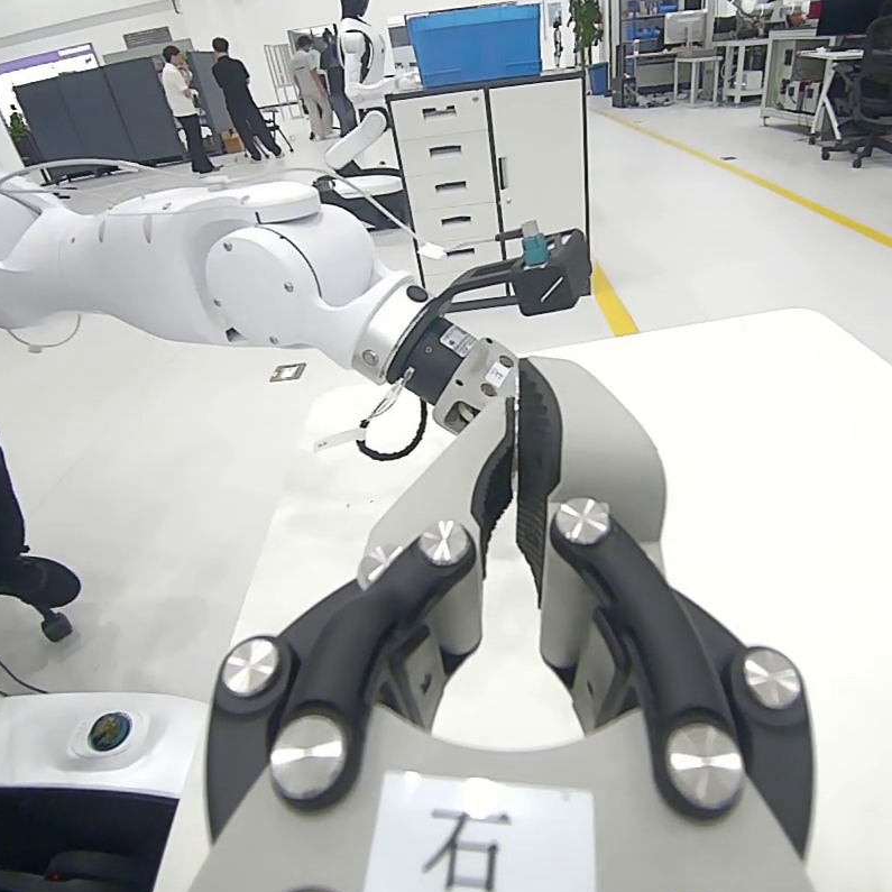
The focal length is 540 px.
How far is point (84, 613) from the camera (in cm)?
130.3
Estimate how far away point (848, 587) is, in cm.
32.5
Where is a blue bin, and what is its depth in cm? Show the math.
Pixel: (476, 45)
Endpoints: (415, 52), (540, 36)
Size in the image = √((540 − 415)² + (52 − 36)²) = 126 px
True size ≈ 48.9 cm
Depth = focal length × true size / size in the image = 540 × 48.9 / 126 = 209.6 cm
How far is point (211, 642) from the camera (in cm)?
120.9
